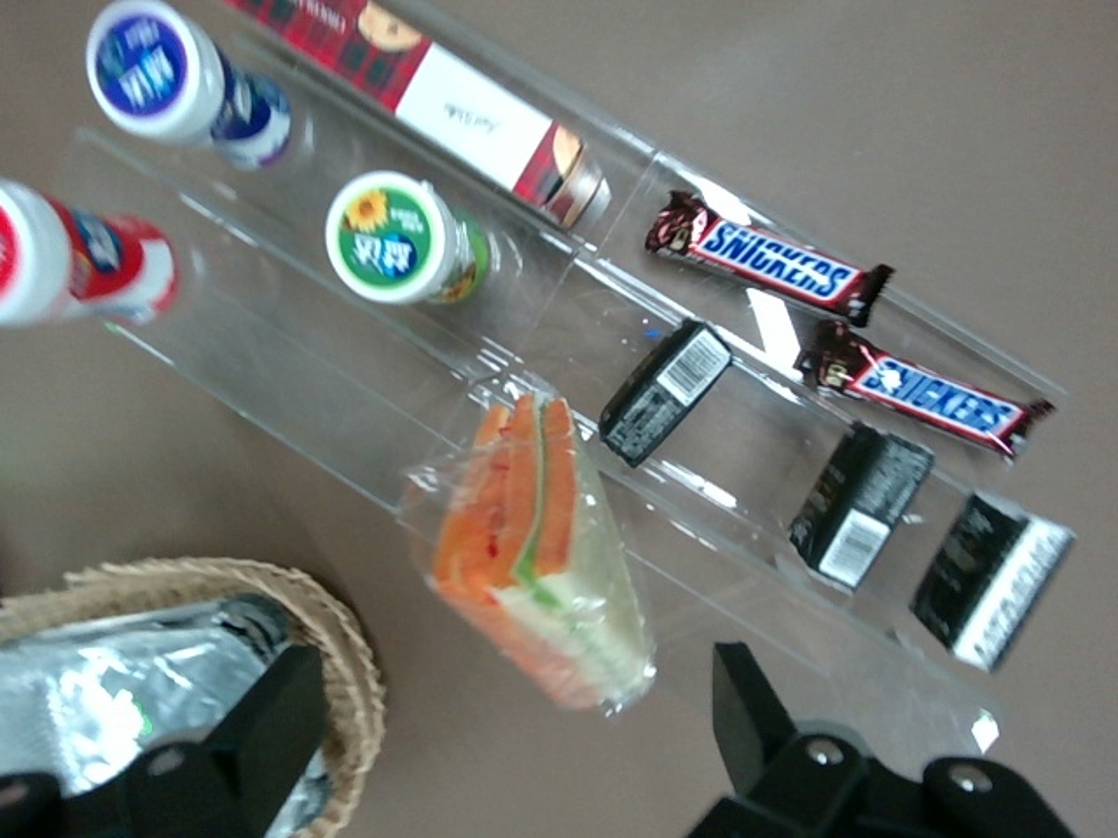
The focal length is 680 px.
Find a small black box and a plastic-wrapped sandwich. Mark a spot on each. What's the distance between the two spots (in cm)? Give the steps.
Small black box: at (870, 479), depth ≈ 30.6 cm
Plastic-wrapped sandwich: at (530, 554), depth ≈ 21.2 cm
Gap in the image plane ≈ 15.1 cm
Depth gap = 30.6 - 21.2 = 9.4 cm
Total distance = sqrt(gap in the image plane^2 + depth gap^2) = sqrt(15.1^2 + 9.4^2) = 17.8 cm
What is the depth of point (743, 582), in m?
0.460
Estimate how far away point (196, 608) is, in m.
0.432
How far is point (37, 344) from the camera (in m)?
0.505
